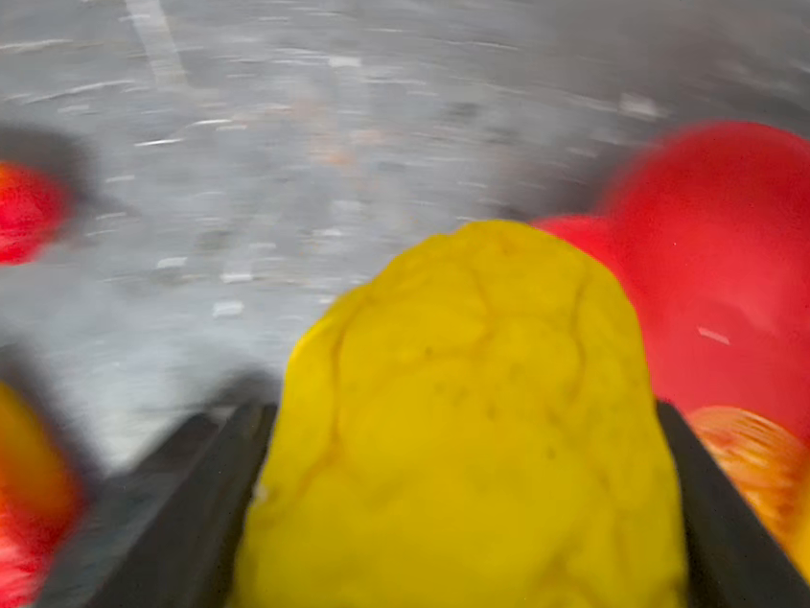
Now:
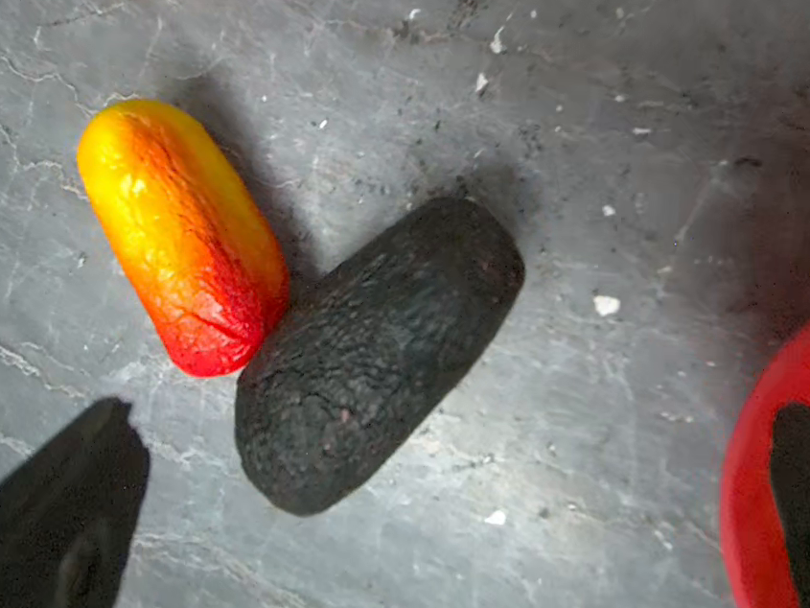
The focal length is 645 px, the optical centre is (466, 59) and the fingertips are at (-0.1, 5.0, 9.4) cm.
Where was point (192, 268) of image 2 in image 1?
out of view
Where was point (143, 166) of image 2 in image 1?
out of view
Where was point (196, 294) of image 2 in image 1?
out of view
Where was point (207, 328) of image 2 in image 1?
[3, 567]
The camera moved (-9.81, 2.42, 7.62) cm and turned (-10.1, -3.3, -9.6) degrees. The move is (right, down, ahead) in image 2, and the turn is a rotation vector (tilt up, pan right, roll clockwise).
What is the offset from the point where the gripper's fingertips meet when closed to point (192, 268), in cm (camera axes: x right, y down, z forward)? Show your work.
In image 1: out of view, so can't triangulate
Depth by eye: about 18.2 cm
Right of the camera: about -7.7 cm
Down from the camera: about 5.5 cm
Offset = (right, down, depth) - fingertips = (-7.7, 5.5, 18.2) - (-0.1, 5.0, 9.4) = (-7.6, 0.5, 8.8) cm
Is that point where the fingertips would close? no
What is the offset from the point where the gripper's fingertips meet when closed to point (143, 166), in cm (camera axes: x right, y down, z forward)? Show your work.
In image 1: out of view, so can't triangulate
Depth by eye: about 18.3 cm
Right of the camera: about -9.2 cm
Down from the camera: about 2.8 cm
Offset = (right, down, depth) - fingertips = (-9.2, 2.8, 18.3) - (-0.1, 5.0, 9.4) = (-9.1, -2.2, 8.9) cm
Is that point where the fingertips would close? no
